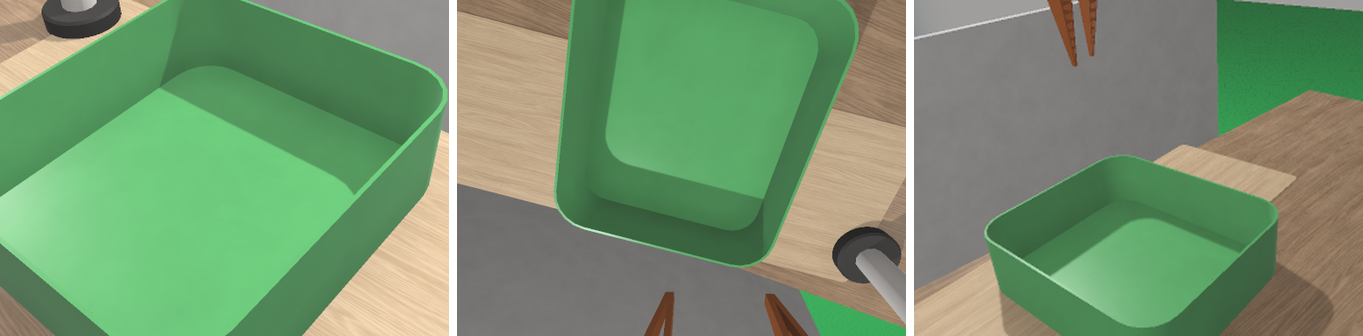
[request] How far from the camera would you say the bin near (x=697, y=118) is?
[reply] roughly 36.7 cm
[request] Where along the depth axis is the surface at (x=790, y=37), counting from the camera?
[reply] roughly 32.8 cm
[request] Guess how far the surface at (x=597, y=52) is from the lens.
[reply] roughly 33.7 cm
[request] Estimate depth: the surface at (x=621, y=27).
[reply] roughly 33.9 cm
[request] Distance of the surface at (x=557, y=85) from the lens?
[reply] roughly 37.0 cm
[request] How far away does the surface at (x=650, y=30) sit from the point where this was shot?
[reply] roughly 33.8 cm
